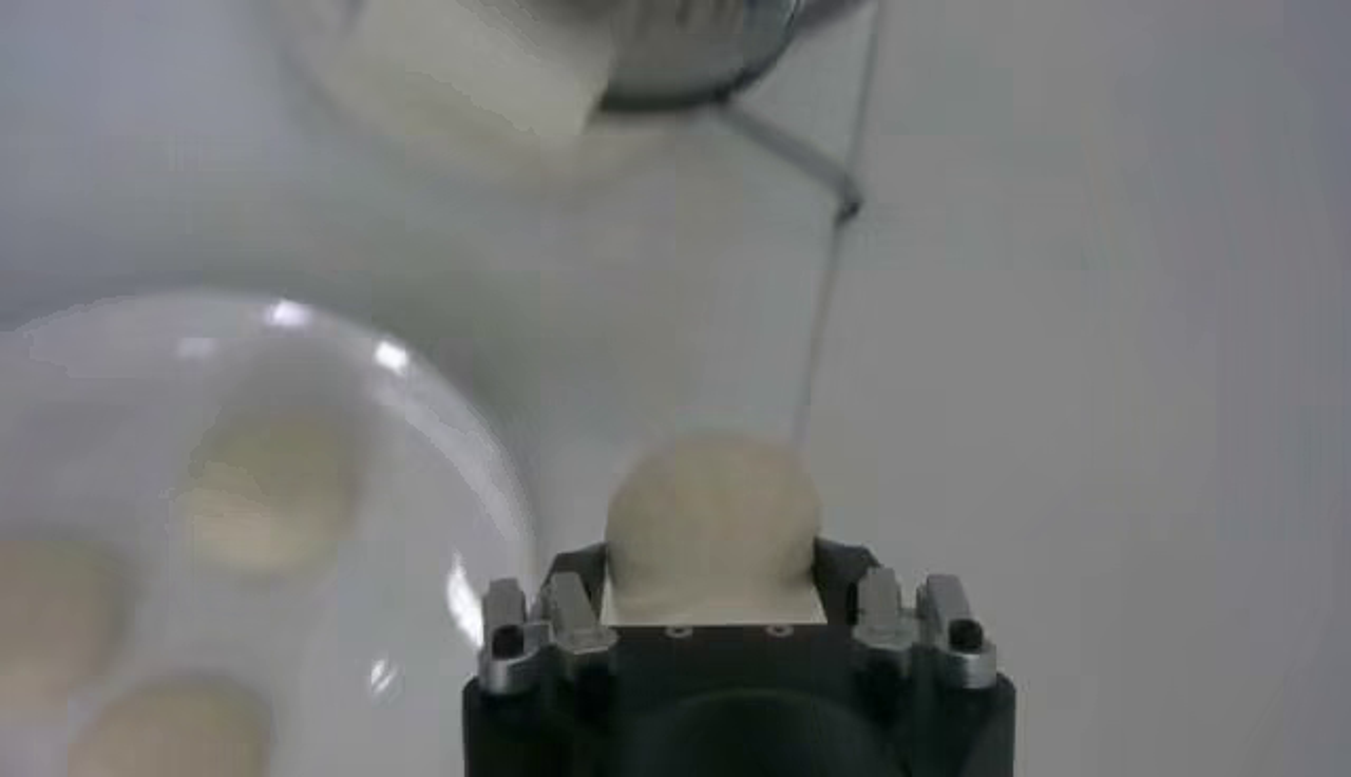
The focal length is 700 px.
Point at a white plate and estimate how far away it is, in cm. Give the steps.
Pixel: (349, 638)
Edges: (267, 300), (267, 697)
Span in the image = 697 - 300 = 397 px
Physical span ≈ 20.7 cm
Distance from the camera = focal length · physical span / span in the image = 700 · 20.7 / 397 = 36.5 cm
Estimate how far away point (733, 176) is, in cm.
52.4
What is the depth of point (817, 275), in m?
0.56
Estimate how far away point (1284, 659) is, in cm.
80.8
